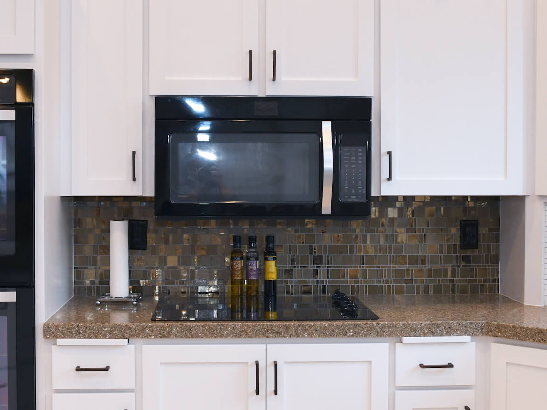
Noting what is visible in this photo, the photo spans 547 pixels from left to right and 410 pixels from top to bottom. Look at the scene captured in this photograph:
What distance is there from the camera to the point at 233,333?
1.98m

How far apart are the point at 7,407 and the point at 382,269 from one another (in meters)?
1.46

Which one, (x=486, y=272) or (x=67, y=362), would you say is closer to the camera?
(x=67, y=362)

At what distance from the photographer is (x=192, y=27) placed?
2.20 meters

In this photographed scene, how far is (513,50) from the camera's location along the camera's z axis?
7.42 feet

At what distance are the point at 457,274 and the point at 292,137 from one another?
0.93 meters

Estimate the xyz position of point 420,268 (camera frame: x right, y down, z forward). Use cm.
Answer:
(60, 26, 256)

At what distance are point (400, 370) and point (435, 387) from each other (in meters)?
0.13

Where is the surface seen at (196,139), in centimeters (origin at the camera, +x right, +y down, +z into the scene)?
(-27, -23, 219)

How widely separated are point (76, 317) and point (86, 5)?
1080 mm

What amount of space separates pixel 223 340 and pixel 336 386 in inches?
15.5

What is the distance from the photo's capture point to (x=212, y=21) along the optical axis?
2203mm

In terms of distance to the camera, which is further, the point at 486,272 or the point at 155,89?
the point at 486,272

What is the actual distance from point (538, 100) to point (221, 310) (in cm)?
135

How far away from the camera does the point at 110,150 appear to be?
221 centimetres

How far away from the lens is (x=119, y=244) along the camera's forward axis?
233cm

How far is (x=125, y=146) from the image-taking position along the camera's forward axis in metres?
2.21

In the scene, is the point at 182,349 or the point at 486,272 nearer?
the point at 182,349

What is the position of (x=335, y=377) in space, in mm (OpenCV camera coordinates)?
(199, 557, 2020)

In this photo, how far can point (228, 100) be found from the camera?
7.18ft

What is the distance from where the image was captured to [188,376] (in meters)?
2.00
